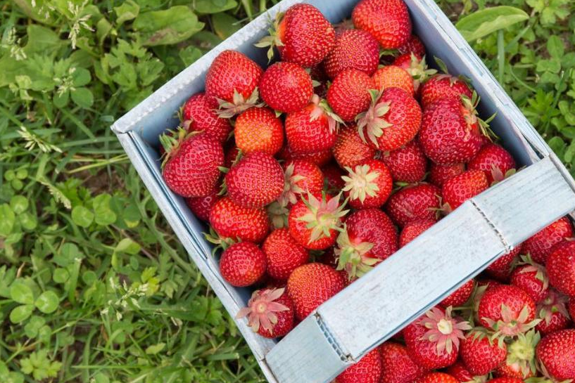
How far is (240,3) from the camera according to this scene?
2991 mm

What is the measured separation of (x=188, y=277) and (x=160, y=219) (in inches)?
9.8

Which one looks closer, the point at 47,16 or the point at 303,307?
the point at 303,307

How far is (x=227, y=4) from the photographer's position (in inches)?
115

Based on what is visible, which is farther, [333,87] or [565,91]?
[565,91]

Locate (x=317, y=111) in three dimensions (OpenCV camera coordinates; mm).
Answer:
(76, -206, 2017)

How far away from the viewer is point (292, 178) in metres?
2.07

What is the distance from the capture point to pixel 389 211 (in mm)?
2138

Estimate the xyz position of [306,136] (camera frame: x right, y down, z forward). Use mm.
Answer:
(49, -141, 2022)

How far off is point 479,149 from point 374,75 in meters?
0.35

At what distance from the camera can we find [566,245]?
1948 millimetres

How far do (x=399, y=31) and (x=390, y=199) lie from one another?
1.55 feet

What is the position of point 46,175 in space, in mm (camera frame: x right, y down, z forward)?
(-895, -62, 3018)

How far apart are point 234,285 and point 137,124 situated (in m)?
0.51

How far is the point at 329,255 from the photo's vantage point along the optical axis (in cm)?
215

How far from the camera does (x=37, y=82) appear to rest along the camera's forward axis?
2880 mm

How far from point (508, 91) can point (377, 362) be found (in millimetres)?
1318

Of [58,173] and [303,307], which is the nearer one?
[303,307]

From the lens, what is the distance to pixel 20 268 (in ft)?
9.68

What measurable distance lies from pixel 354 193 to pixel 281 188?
19 cm

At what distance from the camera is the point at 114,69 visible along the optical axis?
2.95 m
